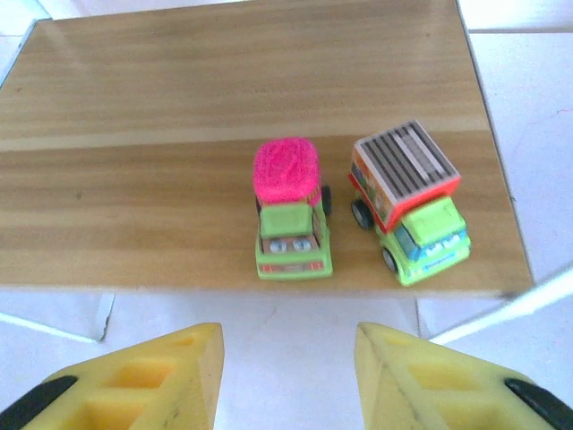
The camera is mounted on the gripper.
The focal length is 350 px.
> Moving the grey-topped truck at (410, 202) away from the photo's centre by pulling: which side is the puller on, left or right?
Right
> Starting at the magenta-topped truck at (291, 206) in the picture, which horizontal direction leads away from the grey-topped truck at (410, 202), right or left?
Left
